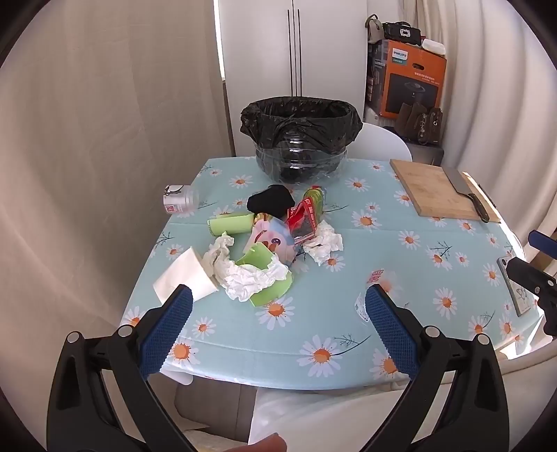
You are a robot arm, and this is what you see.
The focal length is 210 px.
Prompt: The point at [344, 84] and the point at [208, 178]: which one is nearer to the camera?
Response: The point at [208, 178]

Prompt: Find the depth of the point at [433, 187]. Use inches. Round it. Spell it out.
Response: Nineteen inches

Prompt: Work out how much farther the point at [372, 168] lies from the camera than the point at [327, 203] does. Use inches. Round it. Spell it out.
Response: Four inches

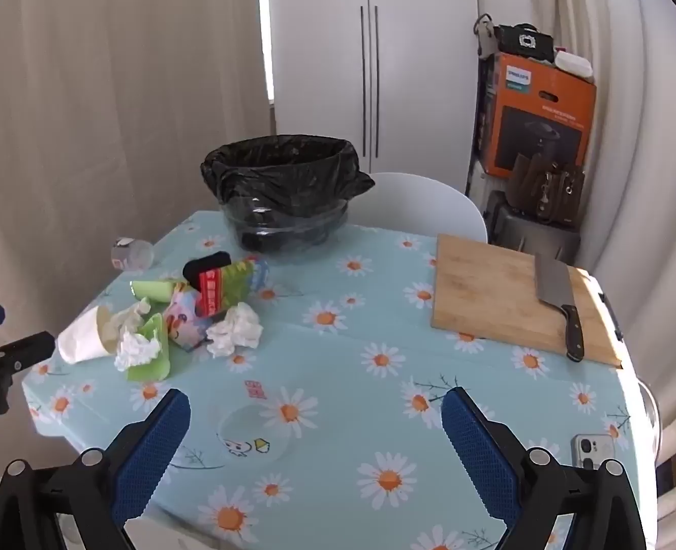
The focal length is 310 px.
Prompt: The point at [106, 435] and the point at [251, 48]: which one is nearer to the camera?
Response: The point at [106, 435]

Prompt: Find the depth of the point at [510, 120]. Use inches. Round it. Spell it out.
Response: Thirty-eight inches

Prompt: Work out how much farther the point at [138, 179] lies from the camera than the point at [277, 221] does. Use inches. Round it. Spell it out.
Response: Eleven inches

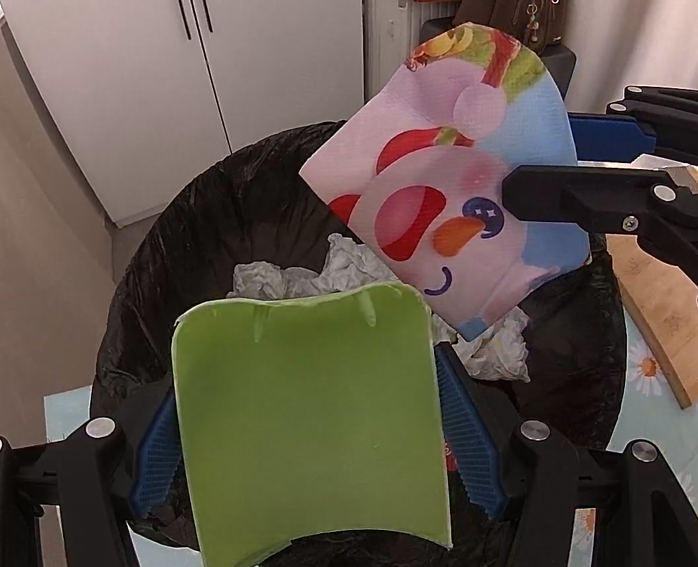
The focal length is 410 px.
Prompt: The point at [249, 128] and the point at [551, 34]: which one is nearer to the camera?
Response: The point at [551, 34]

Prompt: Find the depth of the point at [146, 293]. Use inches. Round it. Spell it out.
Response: Seven inches

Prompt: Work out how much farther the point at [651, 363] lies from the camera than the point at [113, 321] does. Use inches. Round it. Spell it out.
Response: Seven inches

